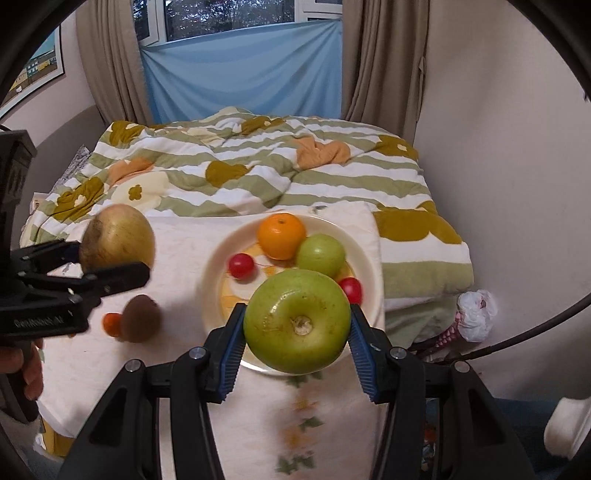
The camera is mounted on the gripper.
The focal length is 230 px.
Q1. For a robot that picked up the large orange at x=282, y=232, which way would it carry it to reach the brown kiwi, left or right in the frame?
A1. left

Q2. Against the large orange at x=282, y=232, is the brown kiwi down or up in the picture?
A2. down

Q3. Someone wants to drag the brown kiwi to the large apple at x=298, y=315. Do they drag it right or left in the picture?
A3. right

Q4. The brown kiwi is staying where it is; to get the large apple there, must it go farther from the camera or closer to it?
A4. farther

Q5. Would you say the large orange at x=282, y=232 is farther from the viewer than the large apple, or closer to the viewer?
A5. farther

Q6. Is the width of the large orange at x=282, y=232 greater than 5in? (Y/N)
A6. N

